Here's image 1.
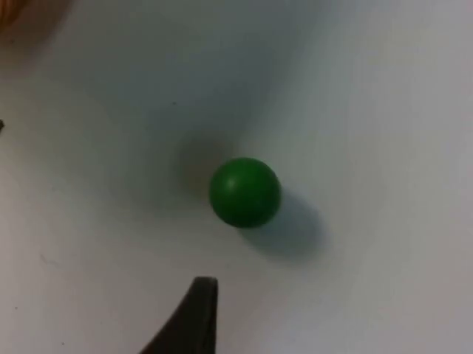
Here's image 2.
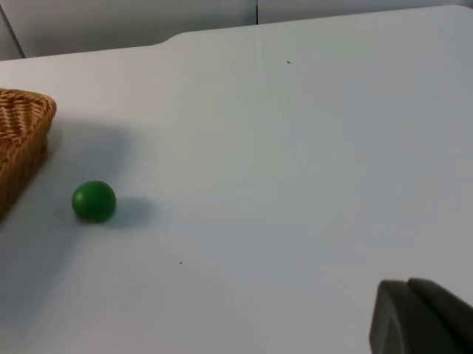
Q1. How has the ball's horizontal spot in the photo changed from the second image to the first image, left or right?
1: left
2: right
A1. 2

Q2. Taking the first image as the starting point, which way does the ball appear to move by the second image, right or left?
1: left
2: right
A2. 1

